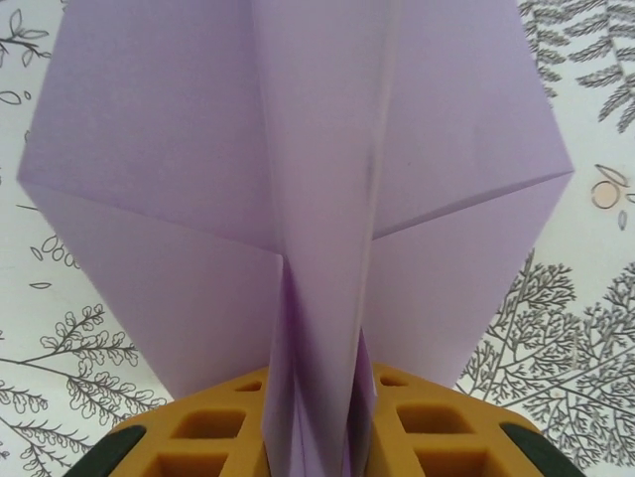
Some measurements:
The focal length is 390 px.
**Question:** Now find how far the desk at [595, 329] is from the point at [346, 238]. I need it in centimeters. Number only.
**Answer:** 7.4

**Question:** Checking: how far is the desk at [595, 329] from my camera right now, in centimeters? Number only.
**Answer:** 10.6

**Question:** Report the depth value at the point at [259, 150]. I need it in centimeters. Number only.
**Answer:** 8.8

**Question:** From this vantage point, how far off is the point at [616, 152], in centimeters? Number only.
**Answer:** 10.0

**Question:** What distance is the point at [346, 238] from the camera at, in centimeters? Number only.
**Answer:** 9.5

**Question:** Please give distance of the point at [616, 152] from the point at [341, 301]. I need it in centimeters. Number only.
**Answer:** 8.1

